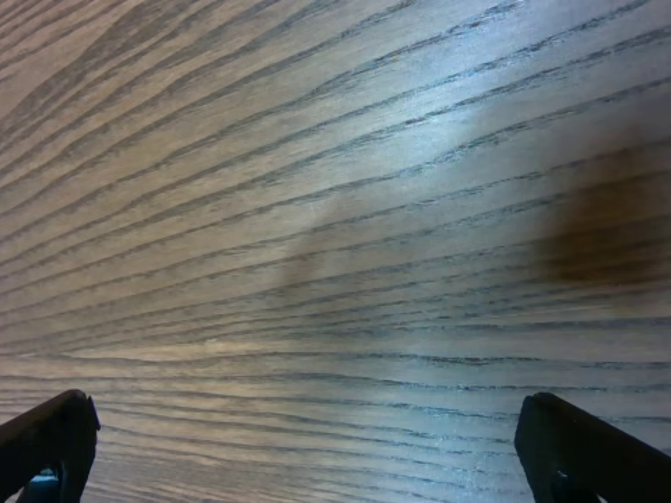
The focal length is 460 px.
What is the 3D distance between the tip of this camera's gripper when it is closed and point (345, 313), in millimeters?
56

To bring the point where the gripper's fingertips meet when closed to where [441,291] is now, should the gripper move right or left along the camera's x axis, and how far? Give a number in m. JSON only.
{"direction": "right", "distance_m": 0.037}

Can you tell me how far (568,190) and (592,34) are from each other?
0.119 ft

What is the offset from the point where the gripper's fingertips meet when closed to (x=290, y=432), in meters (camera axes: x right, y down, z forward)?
(-0.011, 0.033, 0.074)

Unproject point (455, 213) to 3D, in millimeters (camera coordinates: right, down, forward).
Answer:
(33, -11, 129)

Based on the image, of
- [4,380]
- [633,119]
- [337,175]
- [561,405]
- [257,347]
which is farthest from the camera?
[4,380]

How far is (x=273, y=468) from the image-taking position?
17.6 cm

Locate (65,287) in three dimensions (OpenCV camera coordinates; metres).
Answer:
(-0.119, 0.016, 0.192)

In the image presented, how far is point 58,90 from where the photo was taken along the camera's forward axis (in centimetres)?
16.6

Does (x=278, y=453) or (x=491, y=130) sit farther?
(x=278, y=453)

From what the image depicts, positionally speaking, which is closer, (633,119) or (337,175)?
(633,119)

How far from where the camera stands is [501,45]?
11.5 cm

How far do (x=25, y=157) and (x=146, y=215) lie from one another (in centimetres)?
6.6

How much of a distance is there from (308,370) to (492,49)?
0.371 feet

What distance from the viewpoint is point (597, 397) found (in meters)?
0.128

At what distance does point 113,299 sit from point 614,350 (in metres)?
0.176

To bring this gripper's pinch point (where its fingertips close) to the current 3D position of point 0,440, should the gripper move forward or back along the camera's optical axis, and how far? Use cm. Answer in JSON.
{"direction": "back", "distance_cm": 2.9}

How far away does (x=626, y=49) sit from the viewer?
0.350ft

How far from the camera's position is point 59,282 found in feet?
0.631

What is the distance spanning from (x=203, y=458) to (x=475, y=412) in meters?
0.116

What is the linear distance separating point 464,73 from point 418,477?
0.127 meters

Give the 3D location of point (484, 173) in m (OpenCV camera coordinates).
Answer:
(0.039, -0.021, 0.123)

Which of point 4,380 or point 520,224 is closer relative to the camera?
point 520,224

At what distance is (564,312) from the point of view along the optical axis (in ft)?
0.412

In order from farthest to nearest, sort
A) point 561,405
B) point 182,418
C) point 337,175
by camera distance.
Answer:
1. point 182,418
2. point 337,175
3. point 561,405

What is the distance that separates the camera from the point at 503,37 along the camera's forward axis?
0.114 m

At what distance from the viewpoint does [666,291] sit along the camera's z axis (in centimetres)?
11.6
